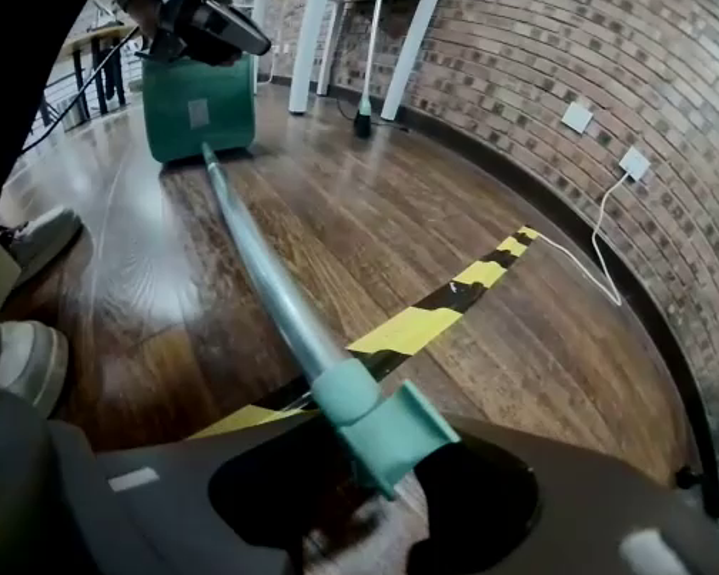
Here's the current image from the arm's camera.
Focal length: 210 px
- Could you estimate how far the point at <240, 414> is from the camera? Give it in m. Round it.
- It's roughly 0.13 m from the lens.
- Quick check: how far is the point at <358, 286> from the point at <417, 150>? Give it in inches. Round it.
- About 27 in.
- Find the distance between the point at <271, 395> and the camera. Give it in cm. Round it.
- Depth: 14 cm.
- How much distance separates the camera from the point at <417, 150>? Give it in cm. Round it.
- About 68 cm from the camera.
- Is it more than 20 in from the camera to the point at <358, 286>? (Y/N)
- N
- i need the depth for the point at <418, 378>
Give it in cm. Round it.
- Its depth is about 17 cm.
